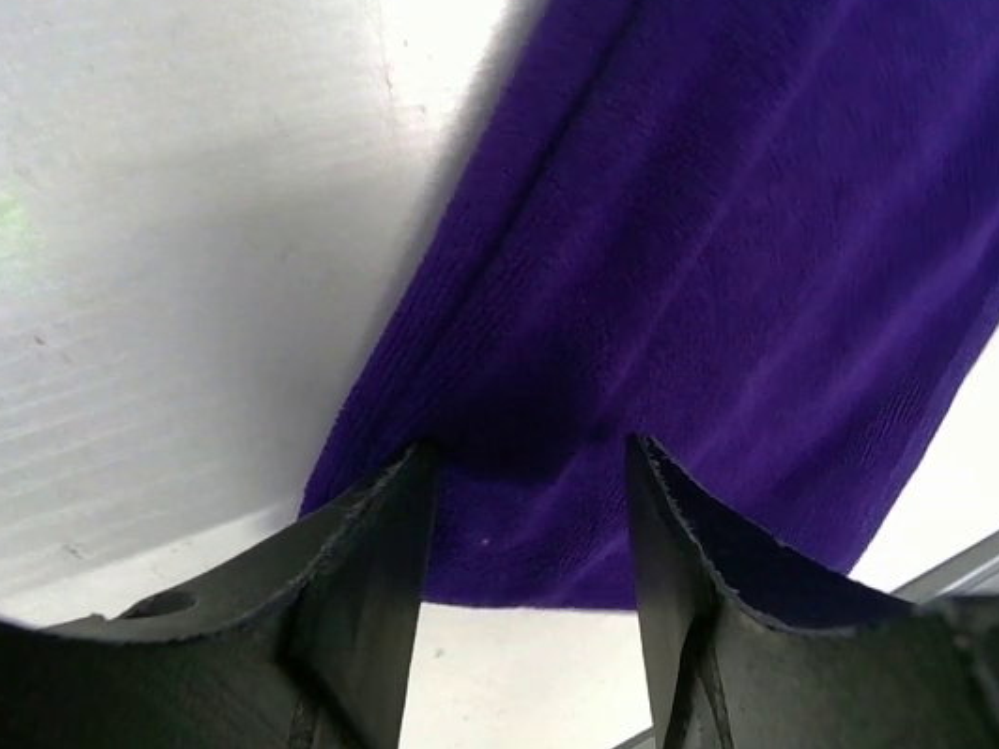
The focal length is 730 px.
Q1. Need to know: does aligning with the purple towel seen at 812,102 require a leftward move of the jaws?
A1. No

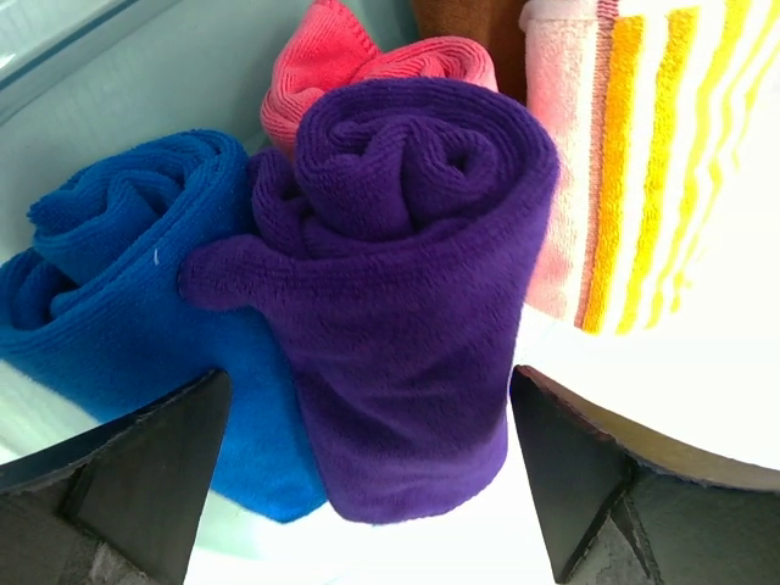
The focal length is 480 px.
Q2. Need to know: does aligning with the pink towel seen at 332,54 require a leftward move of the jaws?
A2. Yes

